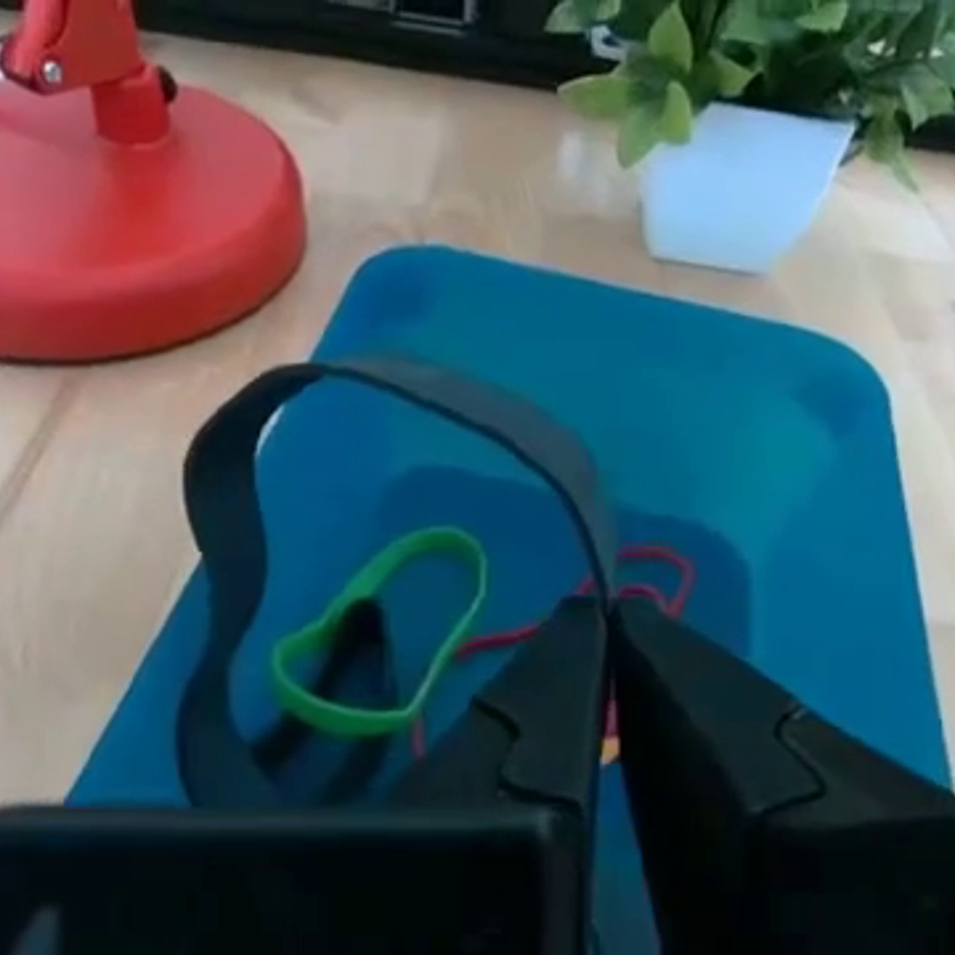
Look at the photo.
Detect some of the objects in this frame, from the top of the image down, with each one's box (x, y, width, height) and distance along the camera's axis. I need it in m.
1. blue tray: [69, 247, 881, 705], 0.238 m
2. green rubber band: [271, 525, 217, 212], 0.175 m

